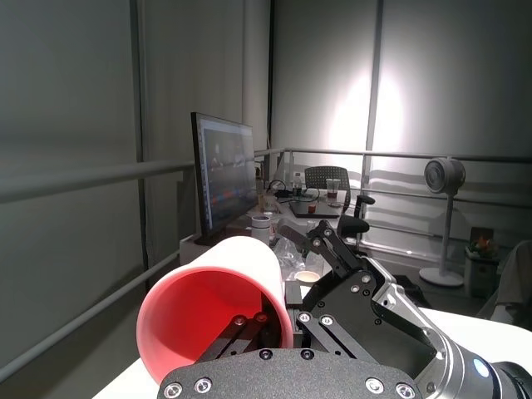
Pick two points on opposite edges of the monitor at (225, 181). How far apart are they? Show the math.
Real span ≈ 36.4 cm
Edge pixels: (221, 118), (229, 224)
Apparent span = √((229 − 221)² + (224 − 118)²) = 106 px
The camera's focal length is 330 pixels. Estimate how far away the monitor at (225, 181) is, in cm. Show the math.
Depth = focal length × real span / apparent span = 330 × 36.4 / 106 = 113.3 cm
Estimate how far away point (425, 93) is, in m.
2.60
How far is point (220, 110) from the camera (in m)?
1.94
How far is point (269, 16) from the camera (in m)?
2.87
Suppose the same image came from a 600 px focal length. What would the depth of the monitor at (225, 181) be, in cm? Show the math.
Depth = focal length × real span / apparent span = 600 × 36.4 / 106 = 206.0 cm
